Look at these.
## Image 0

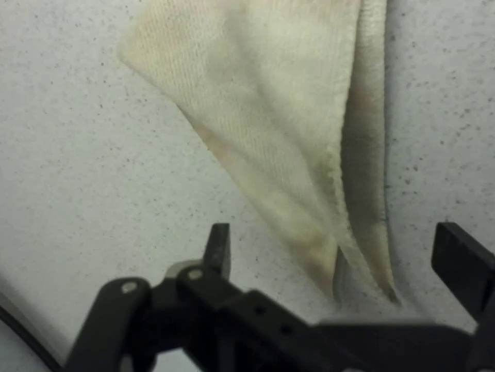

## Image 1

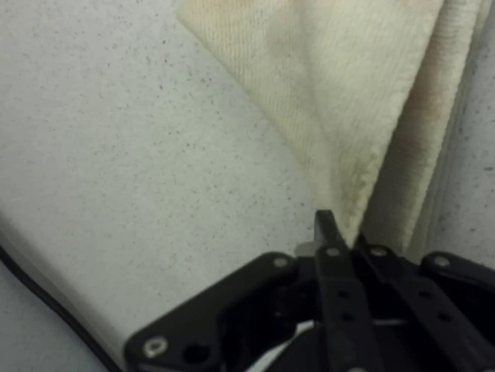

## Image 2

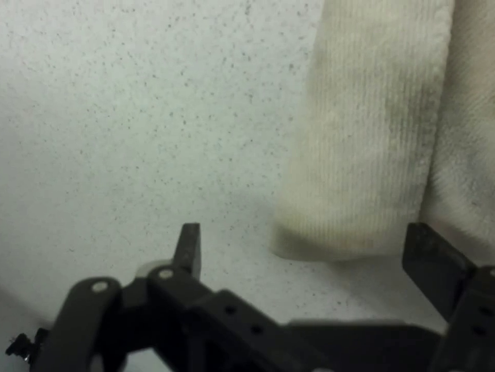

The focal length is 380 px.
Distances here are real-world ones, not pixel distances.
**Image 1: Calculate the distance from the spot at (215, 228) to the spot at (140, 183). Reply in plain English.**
Best guess: 7.2 cm.

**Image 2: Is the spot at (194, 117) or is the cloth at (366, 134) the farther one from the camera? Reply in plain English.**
Probably the spot at (194, 117).

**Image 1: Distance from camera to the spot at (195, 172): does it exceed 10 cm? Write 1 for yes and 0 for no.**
1

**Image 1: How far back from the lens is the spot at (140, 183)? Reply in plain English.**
Depth: 29.6 cm.

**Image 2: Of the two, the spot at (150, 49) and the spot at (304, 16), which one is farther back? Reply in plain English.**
The spot at (150, 49) lies farther out.

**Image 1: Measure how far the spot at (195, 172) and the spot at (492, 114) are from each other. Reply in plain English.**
~17.6 cm

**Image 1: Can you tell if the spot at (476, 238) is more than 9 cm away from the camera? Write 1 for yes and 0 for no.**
1

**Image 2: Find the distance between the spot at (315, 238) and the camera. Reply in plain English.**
Estimated at 19.8 cm.

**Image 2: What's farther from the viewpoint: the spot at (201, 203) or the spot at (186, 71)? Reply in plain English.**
Looks like the spot at (201, 203).

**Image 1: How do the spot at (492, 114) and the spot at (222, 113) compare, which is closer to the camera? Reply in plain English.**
The spot at (492, 114) sits closer.

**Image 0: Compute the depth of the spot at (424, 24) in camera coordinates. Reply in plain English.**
It's about 16.0 cm away.

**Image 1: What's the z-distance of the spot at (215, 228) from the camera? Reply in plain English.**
Looks like 27.3 cm.

